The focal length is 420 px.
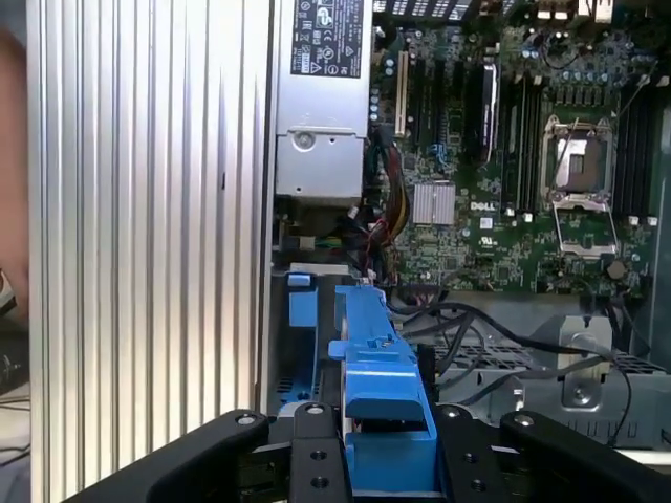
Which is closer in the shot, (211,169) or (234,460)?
(234,460)

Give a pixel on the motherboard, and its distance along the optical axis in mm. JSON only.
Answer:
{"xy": [461, 253], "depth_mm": 465}

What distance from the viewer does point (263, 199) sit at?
1.013 ft

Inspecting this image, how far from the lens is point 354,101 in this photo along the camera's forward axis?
0.31 meters

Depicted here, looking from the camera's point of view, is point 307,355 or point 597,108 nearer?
point 307,355

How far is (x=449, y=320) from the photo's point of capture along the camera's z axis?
475mm

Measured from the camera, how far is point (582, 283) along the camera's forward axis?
0.47 meters

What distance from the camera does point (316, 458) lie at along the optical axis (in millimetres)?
93

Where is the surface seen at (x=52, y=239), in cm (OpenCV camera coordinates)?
(-34.5, -2.2, 50.2)

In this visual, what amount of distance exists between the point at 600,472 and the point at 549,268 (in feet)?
1.38

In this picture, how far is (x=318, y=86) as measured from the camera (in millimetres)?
307

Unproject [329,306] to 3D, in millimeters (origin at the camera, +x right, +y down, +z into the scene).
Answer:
(-5, 41, 346)

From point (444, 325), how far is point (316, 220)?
7.70 inches

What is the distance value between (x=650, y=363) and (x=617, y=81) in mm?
306

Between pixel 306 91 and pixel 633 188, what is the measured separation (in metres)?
0.39

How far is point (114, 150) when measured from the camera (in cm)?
49.2

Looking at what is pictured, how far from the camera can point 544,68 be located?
1.475 feet

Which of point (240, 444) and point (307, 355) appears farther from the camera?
point (307, 355)
